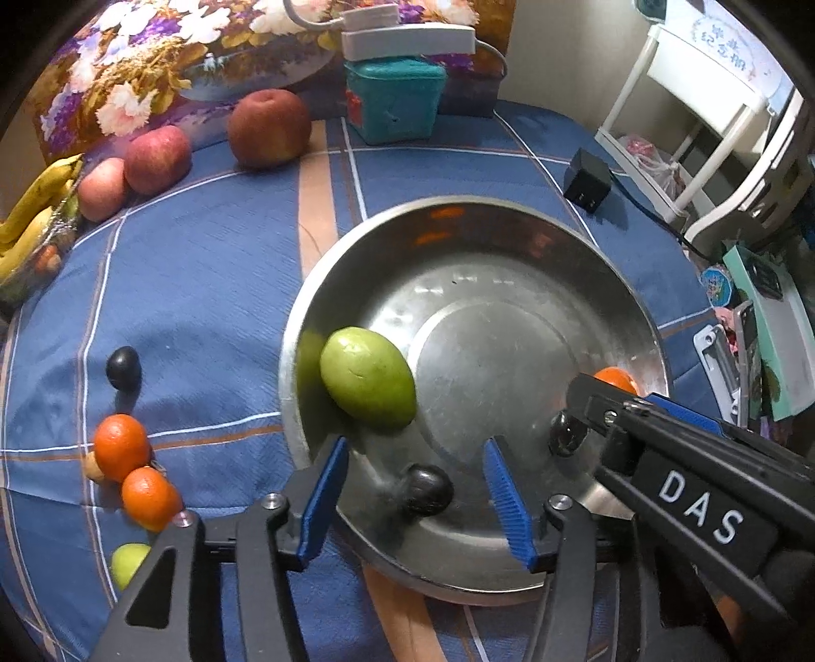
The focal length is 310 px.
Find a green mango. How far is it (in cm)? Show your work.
Position in the image: (368, 376)
Edges: (328, 338), (411, 421)
Size in the image = sqrt((411 - 328)^2 + (421 - 338)^2) = 117 px
True size ≈ 5.2 cm
Distance from the camera = focal length * true size / size in the image = 310 * 5.2 / 117 = 13.8 cm
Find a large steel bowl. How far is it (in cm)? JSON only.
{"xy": [510, 244], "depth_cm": 19.4}
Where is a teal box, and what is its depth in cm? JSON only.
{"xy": [395, 100], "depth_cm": 19.7}
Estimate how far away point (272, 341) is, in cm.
15.9
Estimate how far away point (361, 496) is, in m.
0.129
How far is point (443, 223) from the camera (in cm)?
18.1
